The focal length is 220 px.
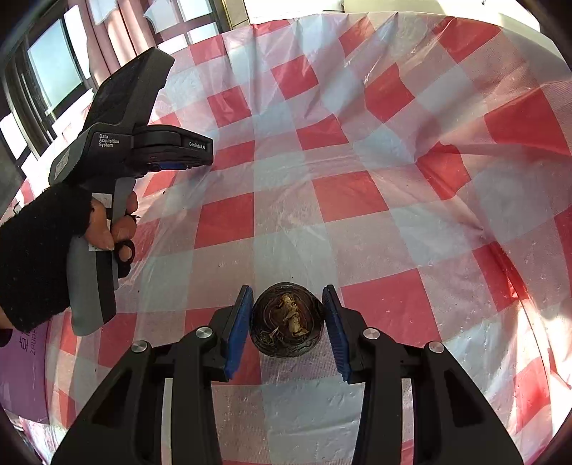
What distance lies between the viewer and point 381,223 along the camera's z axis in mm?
161

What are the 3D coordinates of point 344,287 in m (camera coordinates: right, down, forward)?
(0.037, 0.032, 0.138)

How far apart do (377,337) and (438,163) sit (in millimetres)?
176

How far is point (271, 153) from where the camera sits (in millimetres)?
247

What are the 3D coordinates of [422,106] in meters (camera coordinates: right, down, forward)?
(0.119, -0.116, 0.143)

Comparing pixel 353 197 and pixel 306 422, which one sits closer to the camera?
pixel 306 422

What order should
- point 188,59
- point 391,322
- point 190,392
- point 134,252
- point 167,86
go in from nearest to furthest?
point 190,392 < point 391,322 < point 134,252 < point 188,59 < point 167,86

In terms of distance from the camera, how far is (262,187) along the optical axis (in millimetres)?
211

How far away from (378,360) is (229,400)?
0.323 feet

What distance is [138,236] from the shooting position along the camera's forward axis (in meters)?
0.211

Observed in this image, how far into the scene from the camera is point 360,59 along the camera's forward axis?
17.8 cm

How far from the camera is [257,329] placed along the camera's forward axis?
105 mm

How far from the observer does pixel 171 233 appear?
0.200m

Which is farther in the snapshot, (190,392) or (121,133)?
(121,133)

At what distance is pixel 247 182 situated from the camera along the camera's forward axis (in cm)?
22.1

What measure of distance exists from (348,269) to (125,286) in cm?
20.5

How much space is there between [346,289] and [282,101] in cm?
26.8
